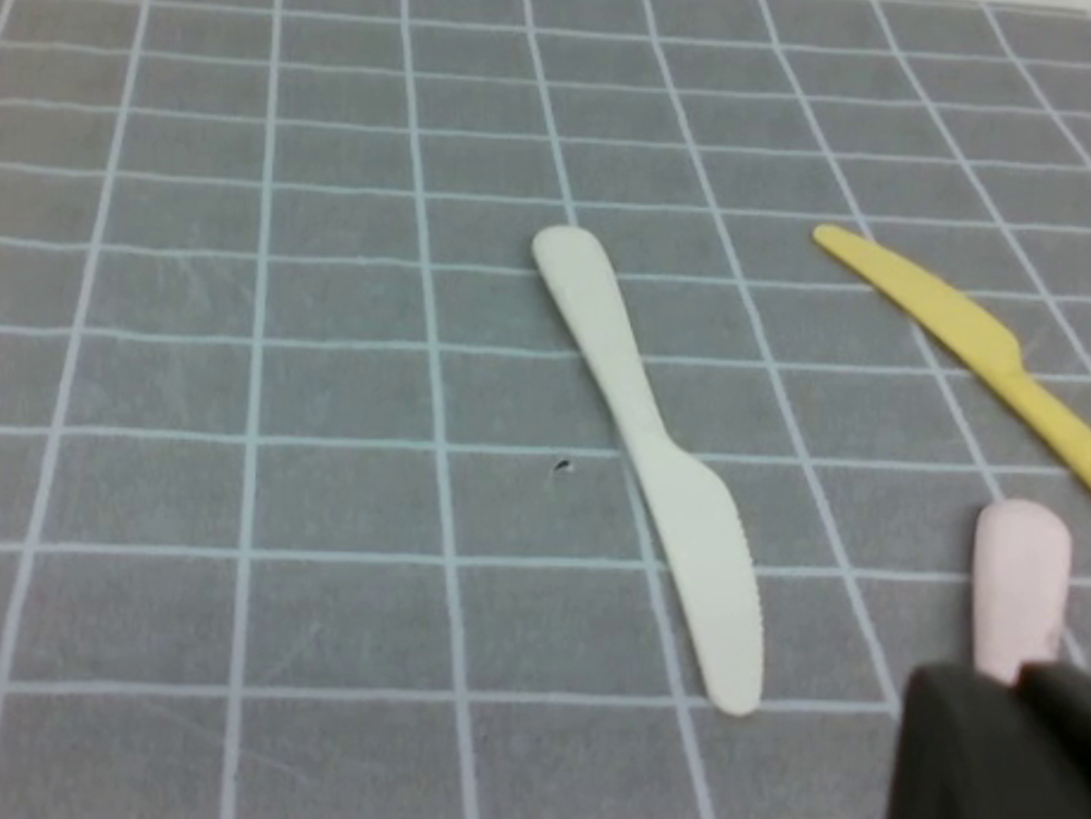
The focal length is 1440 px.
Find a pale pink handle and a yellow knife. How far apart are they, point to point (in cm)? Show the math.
Pale pink handle: pixel (1018, 579), depth: about 35.6 cm
Yellow knife: pixel (1018, 395), depth: about 42.4 cm
Offset across the image: about 5.2 cm
Depth offset = 42.4 - 35.6 = 6.8 cm
Total distance = sqrt(offset across the image^2 + depth offset^2) = sqrt(5.2^2 + 6.8^2) = 8.6 cm
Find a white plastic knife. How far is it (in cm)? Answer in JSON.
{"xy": [660, 459], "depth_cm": 38.4}
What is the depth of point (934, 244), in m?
0.483
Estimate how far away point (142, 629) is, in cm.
32.6
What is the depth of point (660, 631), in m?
0.342
